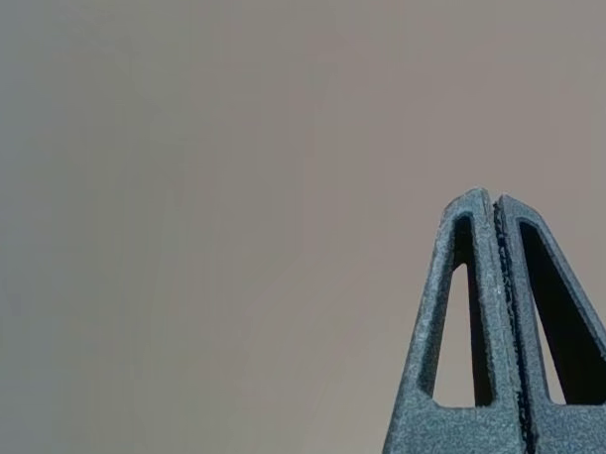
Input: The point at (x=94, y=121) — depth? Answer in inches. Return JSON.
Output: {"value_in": 21.7}
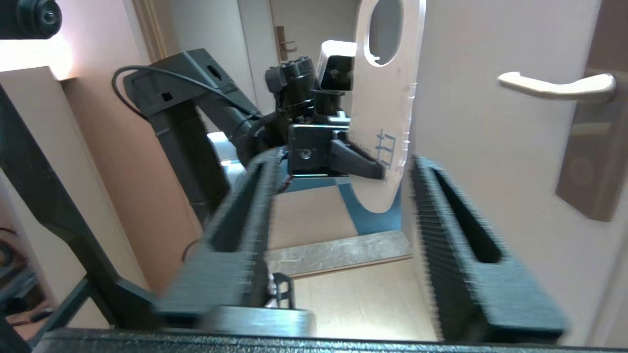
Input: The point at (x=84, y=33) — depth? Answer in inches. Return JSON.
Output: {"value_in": 37.5}
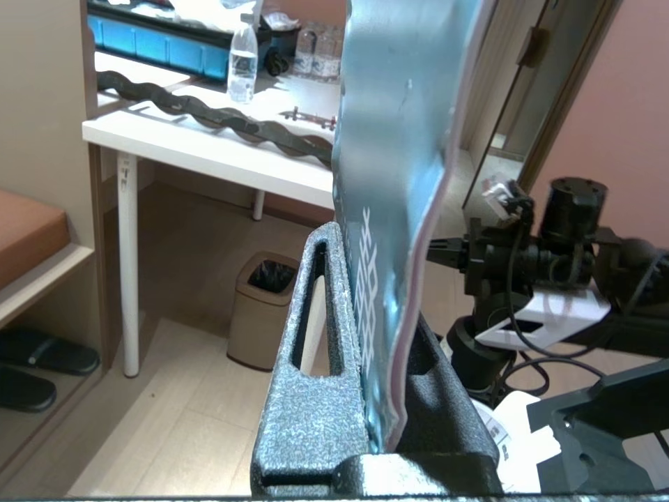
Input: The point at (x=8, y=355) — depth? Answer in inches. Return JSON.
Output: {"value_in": 41.4}
